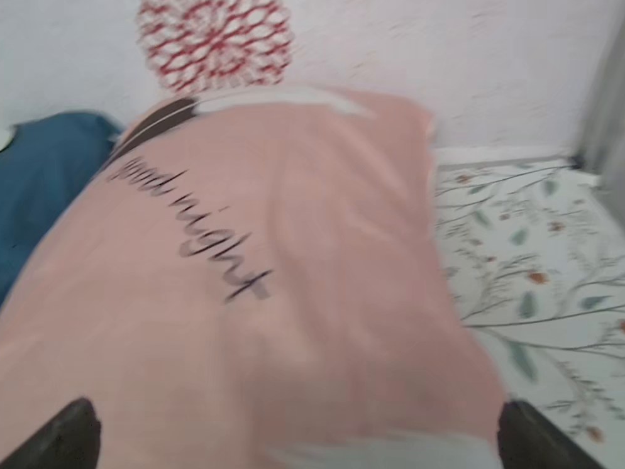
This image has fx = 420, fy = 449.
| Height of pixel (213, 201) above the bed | 147 mm |
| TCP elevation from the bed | 233 mm |
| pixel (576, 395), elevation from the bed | 0 mm |
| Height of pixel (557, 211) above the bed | 0 mm |
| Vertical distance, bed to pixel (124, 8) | 205 mm |
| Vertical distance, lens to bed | 332 mm |
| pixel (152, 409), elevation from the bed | 146 mm |
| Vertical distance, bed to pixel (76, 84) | 132 mm |
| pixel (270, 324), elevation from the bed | 145 mm |
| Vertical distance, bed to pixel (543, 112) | 42 mm |
